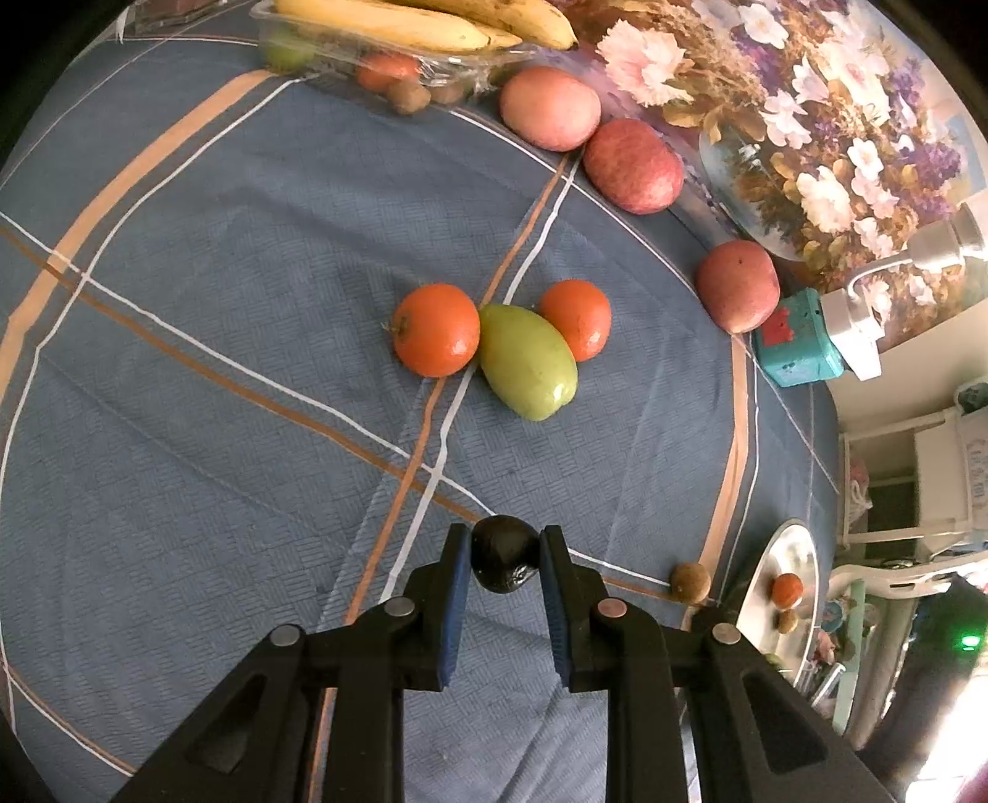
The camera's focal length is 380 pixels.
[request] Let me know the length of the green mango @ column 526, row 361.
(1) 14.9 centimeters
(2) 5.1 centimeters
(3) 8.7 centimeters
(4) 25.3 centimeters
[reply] (2)
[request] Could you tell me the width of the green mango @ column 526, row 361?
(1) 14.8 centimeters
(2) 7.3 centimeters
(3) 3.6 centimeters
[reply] (3)
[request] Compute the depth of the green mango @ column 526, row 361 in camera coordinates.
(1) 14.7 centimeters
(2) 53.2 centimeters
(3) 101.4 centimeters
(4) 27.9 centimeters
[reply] (1)
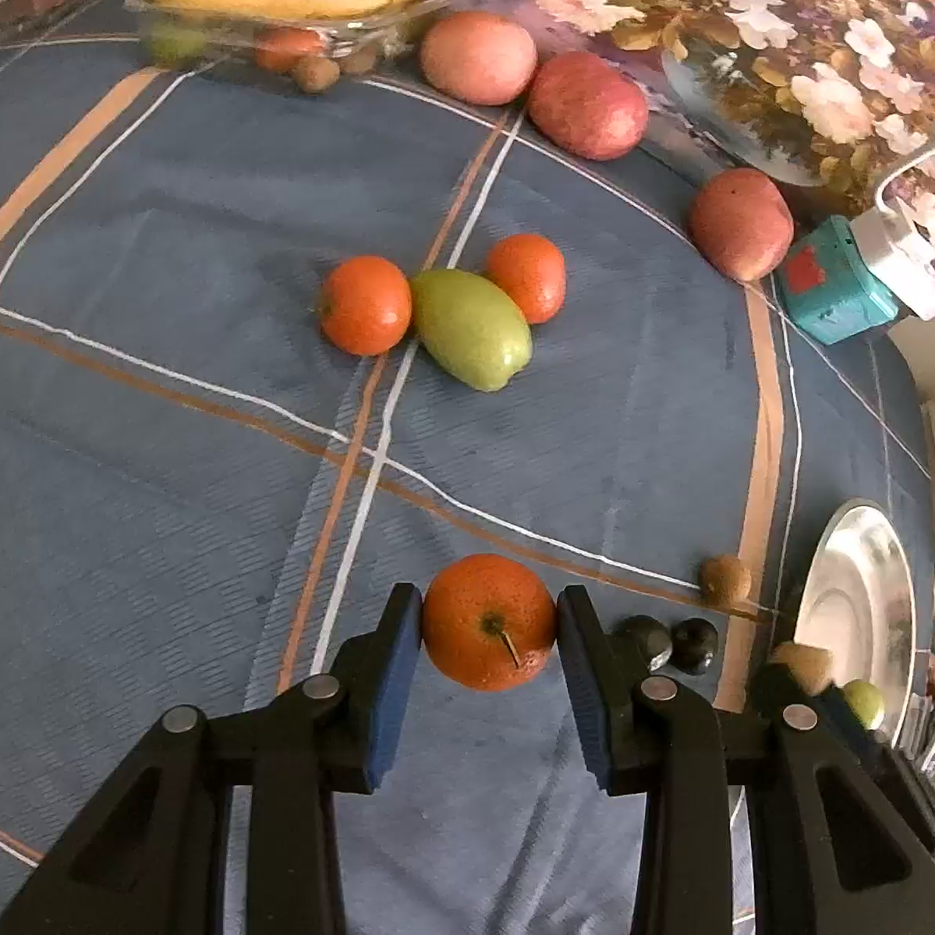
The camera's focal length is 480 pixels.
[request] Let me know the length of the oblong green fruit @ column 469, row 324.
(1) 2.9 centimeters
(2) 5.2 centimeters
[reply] (2)
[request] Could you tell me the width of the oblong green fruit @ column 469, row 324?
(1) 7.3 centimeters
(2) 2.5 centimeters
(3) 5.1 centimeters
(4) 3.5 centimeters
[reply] (4)
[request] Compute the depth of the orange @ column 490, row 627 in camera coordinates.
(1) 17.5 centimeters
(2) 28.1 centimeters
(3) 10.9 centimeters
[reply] (3)
